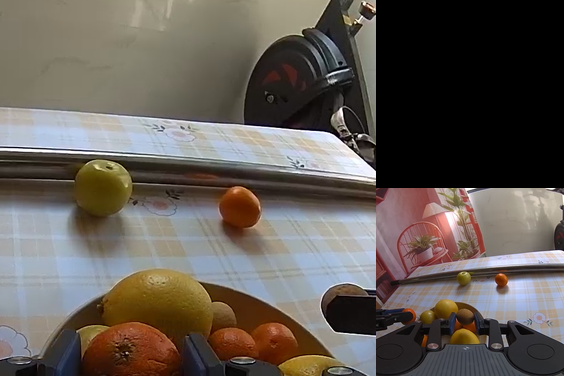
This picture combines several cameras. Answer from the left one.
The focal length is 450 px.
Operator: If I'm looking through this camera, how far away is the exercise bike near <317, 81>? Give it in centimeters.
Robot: 114.4 cm
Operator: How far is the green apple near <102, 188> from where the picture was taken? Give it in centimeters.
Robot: 34.9 cm
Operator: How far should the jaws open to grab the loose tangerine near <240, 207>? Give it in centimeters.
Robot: 3.7 cm
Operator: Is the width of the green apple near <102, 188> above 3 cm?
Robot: yep
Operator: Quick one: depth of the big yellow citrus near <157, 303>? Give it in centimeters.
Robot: 23.5 cm
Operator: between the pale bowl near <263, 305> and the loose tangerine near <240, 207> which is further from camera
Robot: the loose tangerine
